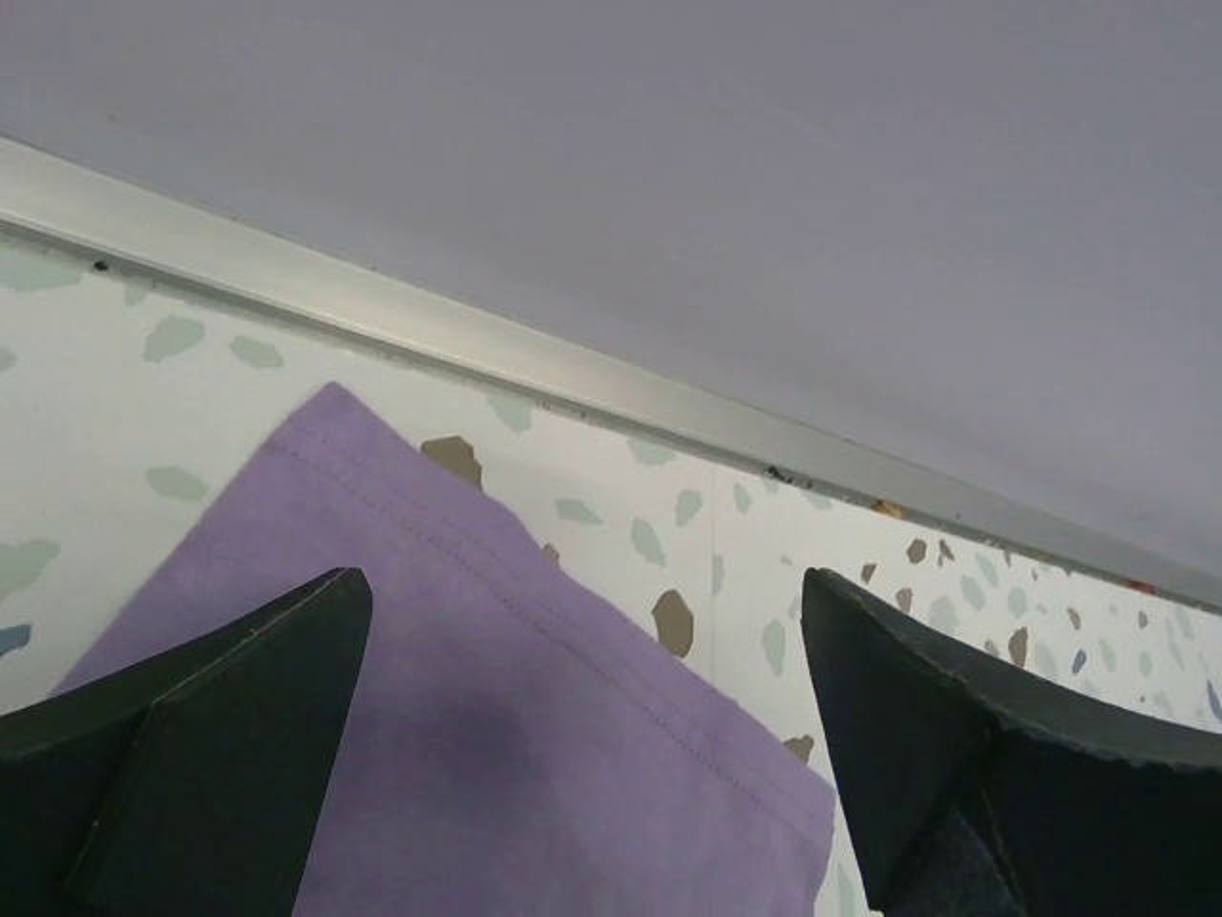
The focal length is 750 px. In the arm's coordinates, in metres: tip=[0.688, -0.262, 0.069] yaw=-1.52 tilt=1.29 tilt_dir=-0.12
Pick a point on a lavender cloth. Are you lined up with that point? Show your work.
Lavender cloth: at (537, 765)
Spot straight below the gripper: (487, 625)
Offset right in the picture ~ 0.015 m
Offset up in the picture ~ -0.032 m
Picture right, in the arm's axes = (cos(yaw), sin(yaw)) = (cos(-1.52), sin(-1.52)) = (0.051, -0.999)
Picture up, in the arm's axes = (-sin(yaw), cos(yaw)) = (0.999, 0.051)
Move = offset right * picture right + offset up * picture up = 0.015 * (0.051, -0.999) + (-0.032) * (0.999, 0.051) = (-0.031, -0.017) m
Target = tip + move = (0.688, -0.262) + (-0.031, -0.017) = (0.657, -0.279) m
Distance to move = sqrt((-0.031)**2 + (-0.017)**2) = 0.035 m
Lined up (within 0.02 m)? 0.035 >= 0.02, so no
